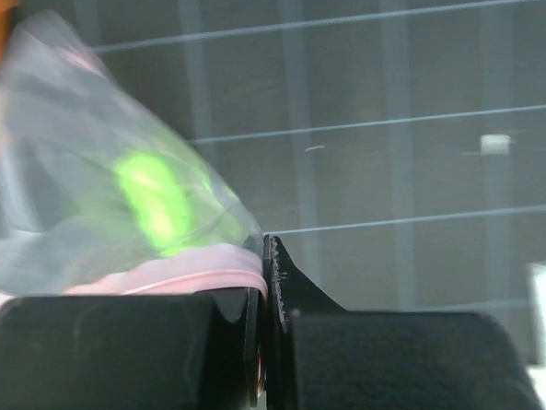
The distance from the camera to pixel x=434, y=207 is 0.41 meters.
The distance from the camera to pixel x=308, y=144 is 0.39 meters.
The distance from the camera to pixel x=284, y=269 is 0.10 meters.
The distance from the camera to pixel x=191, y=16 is 0.37 meters.
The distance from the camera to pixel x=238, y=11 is 0.37 meters.
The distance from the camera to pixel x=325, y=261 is 0.42 meters.
